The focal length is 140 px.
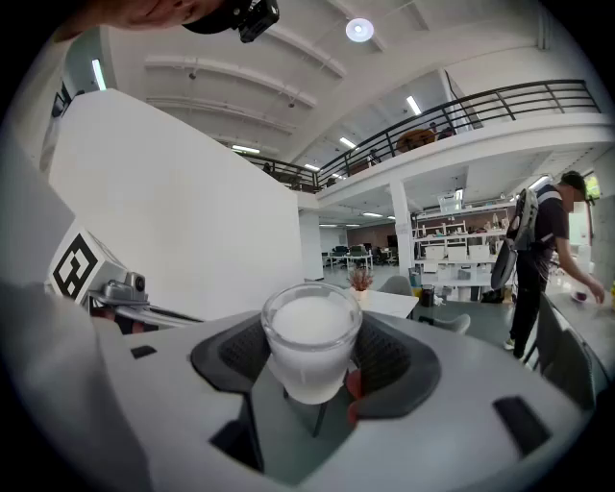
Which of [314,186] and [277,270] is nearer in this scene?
[277,270]

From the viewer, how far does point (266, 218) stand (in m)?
1.53

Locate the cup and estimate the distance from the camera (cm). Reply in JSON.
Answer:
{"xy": [309, 338], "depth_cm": 6.9}

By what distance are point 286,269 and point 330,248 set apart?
476.6cm

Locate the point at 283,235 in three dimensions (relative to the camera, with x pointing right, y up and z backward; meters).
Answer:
(-0.339, 0.053, -1.782)

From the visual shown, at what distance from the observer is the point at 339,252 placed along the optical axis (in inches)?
246.29

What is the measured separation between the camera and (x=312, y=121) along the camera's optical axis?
12.985 ft

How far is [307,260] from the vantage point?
539.9 centimetres

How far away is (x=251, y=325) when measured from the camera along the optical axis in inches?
2.76

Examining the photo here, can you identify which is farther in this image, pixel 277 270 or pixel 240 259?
pixel 277 270

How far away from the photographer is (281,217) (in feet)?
5.82

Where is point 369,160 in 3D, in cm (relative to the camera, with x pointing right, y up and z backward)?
(139.5, 189.3, -306.7)

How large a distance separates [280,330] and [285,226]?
1.81m

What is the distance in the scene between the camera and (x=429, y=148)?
1.82m

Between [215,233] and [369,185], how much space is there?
3.10 metres

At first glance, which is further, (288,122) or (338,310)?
(288,122)

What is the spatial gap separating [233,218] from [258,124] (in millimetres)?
4882

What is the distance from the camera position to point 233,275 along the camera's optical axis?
3.550ft
